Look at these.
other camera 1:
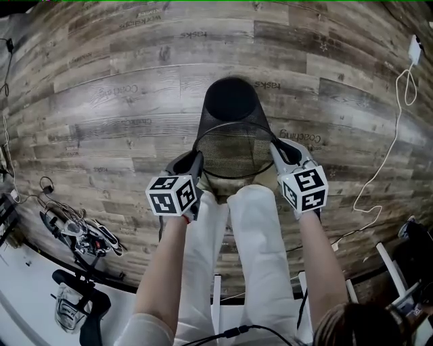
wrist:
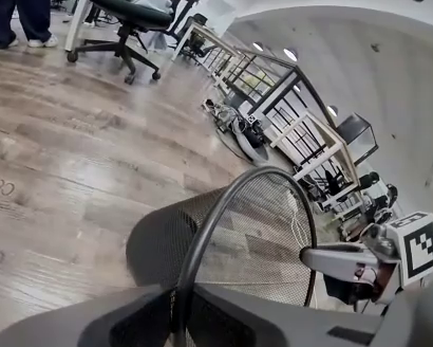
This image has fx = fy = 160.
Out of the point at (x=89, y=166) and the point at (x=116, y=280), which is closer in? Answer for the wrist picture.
point at (x=116, y=280)
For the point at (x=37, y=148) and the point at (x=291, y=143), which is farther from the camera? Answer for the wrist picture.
point at (x=291, y=143)
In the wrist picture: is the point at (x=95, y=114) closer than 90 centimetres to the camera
yes
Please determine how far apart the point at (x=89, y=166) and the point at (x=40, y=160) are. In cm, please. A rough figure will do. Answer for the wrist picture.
14
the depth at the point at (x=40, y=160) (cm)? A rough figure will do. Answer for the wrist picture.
27
